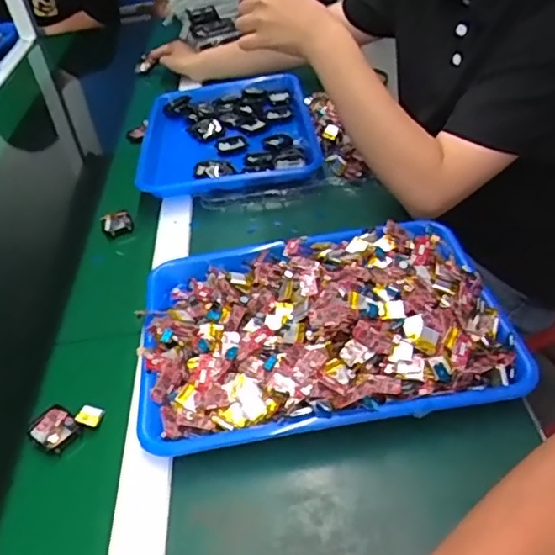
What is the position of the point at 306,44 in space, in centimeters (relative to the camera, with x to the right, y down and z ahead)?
(3.2, -25.7, 63.1)

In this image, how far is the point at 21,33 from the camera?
1447 mm

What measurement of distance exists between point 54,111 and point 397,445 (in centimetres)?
147.3

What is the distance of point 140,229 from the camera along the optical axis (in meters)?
0.758

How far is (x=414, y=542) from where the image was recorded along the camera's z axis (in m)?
0.404

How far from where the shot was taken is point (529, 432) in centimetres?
45.0

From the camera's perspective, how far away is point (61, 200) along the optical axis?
179.5 centimetres

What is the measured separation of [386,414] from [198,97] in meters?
0.696

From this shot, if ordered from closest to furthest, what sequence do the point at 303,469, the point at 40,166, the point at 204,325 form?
the point at 303,469, the point at 204,325, the point at 40,166

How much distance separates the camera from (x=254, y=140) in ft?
2.786

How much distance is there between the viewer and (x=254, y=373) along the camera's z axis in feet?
1.623

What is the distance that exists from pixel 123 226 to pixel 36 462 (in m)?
0.338

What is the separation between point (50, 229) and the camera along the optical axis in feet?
6.154

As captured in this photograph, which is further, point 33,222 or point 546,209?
point 33,222

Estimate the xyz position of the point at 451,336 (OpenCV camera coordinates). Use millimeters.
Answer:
(142, 48, 470)

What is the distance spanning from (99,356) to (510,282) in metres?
0.556

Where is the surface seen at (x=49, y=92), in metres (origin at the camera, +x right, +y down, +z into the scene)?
(-0.617, -0.501, 1.549)

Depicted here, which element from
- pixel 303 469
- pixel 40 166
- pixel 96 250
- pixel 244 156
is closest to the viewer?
pixel 303 469

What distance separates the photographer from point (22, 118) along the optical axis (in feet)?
5.296

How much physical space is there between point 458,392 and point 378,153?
0.314 metres

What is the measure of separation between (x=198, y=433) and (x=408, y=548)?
0.588ft

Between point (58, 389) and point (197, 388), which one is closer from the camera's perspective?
point (197, 388)
